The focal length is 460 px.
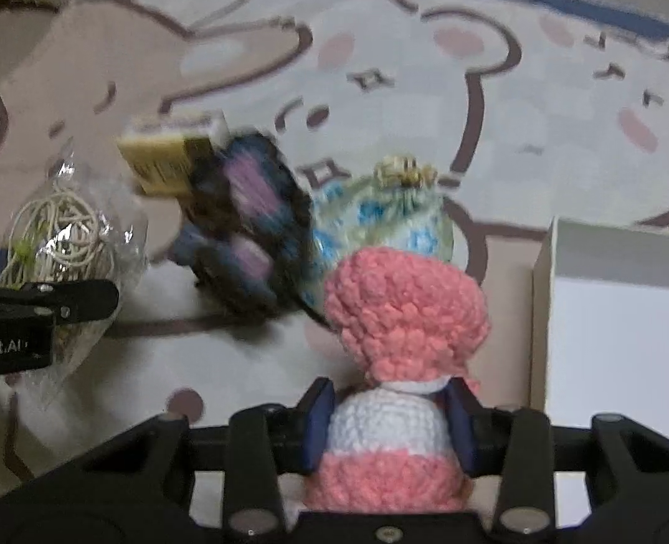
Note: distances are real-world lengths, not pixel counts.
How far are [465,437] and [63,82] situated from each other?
0.494 metres

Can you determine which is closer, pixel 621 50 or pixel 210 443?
pixel 210 443

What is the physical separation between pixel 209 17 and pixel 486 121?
0.306 m

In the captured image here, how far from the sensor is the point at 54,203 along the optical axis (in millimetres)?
183

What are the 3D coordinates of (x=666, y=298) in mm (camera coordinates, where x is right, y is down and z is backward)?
(199, 16, -228)

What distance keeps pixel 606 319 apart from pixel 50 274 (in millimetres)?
282

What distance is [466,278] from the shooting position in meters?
0.137

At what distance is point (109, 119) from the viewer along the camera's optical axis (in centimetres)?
36.4

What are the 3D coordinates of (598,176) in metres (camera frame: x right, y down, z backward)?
(0.184, -0.069, -0.283)

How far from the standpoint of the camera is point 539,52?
1.135 ft

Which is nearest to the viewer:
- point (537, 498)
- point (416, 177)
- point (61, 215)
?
point (537, 498)

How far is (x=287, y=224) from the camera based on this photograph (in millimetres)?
218

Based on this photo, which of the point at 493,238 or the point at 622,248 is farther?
the point at 493,238

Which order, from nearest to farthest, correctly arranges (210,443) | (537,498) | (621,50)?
(537,498) < (210,443) < (621,50)

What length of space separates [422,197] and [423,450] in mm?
164

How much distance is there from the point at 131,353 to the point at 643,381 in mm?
290

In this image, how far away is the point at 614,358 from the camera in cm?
21.7

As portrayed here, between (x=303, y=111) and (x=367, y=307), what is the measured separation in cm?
23.6

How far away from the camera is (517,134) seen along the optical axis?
0.304 m

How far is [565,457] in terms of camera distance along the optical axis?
82mm

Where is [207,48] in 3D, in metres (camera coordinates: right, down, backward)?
(-0.125, -0.209, -0.391)

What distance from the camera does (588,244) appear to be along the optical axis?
221 millimetres

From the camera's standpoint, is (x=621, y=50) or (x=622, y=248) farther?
(x=621, y=50)
